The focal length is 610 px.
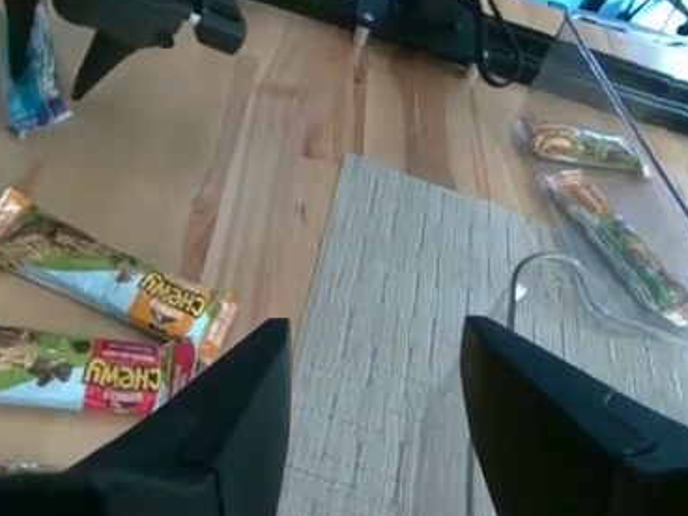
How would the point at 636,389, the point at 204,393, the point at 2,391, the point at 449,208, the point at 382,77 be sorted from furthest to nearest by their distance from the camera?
the point at 382,77 > the point at 449,208 > the point at 636,389 > the point at 2,391 > the point at 204,393

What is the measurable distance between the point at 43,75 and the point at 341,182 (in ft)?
0.636

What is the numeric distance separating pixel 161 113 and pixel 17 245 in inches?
5.69

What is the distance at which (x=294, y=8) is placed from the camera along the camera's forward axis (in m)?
0.520

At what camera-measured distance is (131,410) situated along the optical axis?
10.47 inches

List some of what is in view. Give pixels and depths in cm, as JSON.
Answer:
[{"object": "grey mat", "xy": [460, 290], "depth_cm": 38.3}]

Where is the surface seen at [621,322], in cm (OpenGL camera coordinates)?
(18.4, -4.2, -41.1)

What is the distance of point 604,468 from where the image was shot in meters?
0.061

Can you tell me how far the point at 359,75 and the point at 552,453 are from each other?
45.8 cm

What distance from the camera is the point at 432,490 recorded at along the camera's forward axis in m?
0.297

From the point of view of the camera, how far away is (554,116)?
473 millimetres

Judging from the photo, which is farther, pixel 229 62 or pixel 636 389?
pixel 229 62

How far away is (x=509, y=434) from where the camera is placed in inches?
3.31

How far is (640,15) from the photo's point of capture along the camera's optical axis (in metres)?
3.175

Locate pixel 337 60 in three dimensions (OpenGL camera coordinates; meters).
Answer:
(-0.006, 0.163, -0.497)

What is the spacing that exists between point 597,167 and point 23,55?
413 mm

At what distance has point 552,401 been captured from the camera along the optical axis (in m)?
0.073

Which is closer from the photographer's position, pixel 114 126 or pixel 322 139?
pixel 114 126
